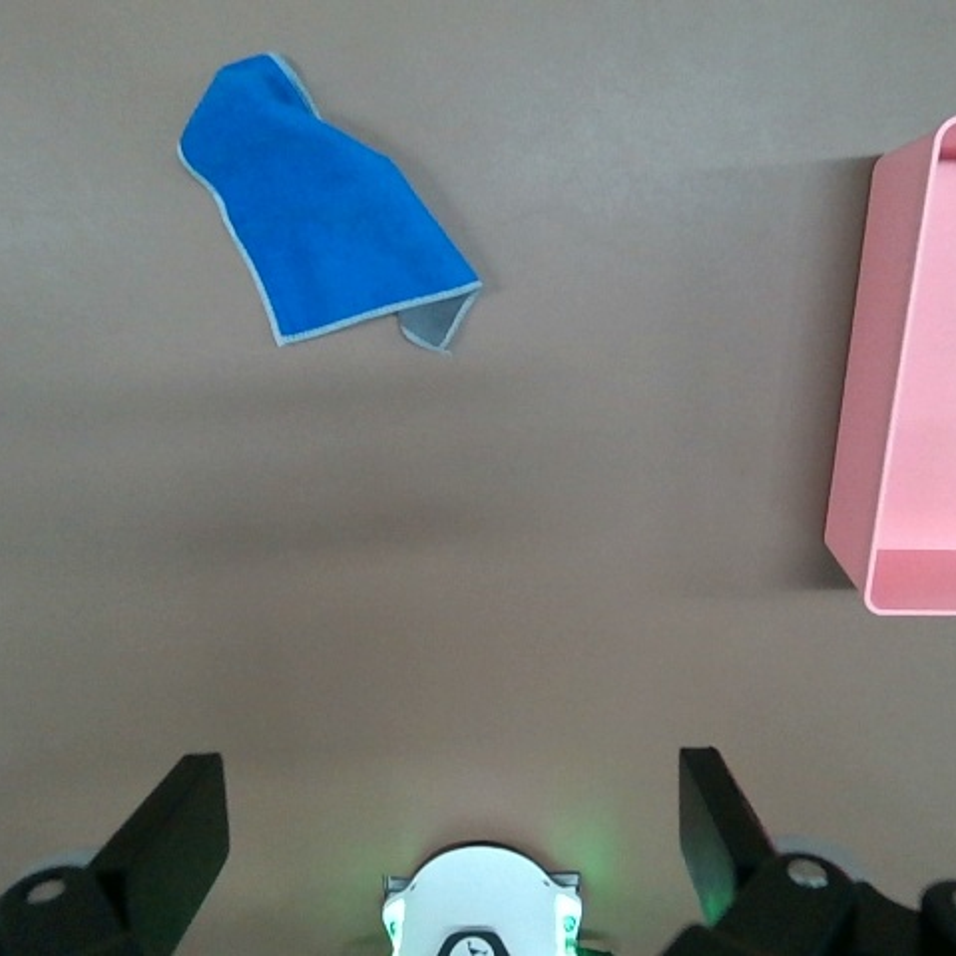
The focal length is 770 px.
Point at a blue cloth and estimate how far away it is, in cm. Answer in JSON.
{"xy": [329, 232], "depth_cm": 55.7}
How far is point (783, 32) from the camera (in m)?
0.521
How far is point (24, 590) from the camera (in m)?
0.653
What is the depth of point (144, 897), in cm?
11.6
